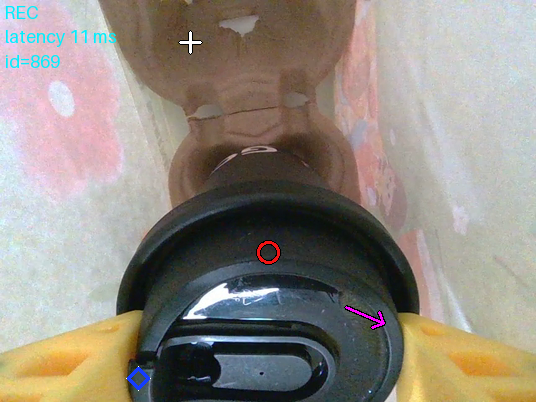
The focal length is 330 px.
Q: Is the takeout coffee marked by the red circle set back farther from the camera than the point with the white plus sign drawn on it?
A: no
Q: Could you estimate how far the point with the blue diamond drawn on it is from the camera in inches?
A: 3.1
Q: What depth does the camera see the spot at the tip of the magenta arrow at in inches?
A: 3.0
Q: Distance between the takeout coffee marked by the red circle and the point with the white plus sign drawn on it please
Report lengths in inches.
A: 4.7
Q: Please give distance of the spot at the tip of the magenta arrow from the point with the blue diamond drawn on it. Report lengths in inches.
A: 2.3
